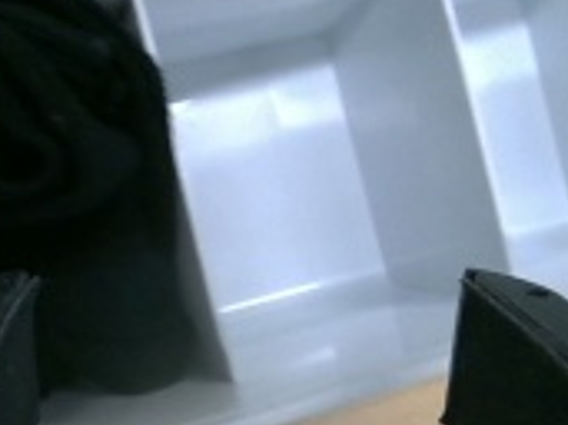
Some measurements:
For point (466, 217) versus point (68, 197), closer to the camera is point (68, 197).
The camera is separated from point (24, 177) by 12.0 cm.
Of the two, point (450, 244) and point (526, 320), the farther is point (450, 244).
From where the picture was taken, point (390, 323) is about 16.2 cm away.
The depth of point (383, 18) is 17.5 cm.
